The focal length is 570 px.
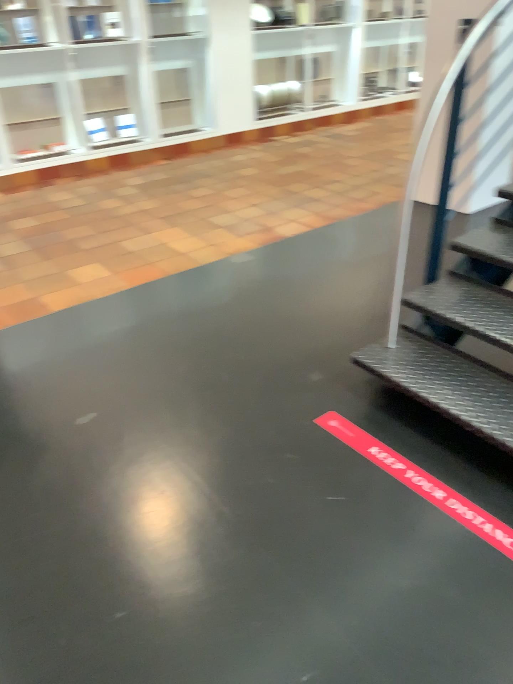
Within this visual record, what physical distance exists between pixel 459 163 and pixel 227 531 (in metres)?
3.48

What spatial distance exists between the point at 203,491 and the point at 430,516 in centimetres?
76

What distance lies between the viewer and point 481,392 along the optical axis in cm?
212

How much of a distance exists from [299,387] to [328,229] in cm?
200

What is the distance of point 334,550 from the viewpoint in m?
1.73

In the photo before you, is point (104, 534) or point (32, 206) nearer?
point (104, 534)

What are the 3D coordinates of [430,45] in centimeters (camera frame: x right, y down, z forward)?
(125, -207, 405)

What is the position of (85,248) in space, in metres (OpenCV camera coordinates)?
(-1.19, -0.61, 3.98)

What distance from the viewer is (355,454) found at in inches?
82.3

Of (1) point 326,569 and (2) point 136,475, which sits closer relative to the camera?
(1) point 326,569

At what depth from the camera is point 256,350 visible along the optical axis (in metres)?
2.76

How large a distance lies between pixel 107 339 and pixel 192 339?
0.44 metres

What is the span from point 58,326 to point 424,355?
1.88 m

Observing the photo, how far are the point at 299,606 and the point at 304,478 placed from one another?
1.63 feet

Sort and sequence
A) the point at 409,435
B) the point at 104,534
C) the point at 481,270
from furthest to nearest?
the point at 481,270, the point at 409,435, the point at 104,534

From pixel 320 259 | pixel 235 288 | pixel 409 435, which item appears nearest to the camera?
pixel 409 435

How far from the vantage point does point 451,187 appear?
165 inches

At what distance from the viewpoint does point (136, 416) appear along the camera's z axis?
7.66ft

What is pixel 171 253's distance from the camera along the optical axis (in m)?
3.85

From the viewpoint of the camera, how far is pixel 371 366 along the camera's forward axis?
7.52ft

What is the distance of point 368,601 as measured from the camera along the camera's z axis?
5.16 ft

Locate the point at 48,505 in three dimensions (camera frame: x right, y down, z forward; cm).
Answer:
(-70, 58, 192)

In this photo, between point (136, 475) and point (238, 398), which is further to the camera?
point (238, 398)
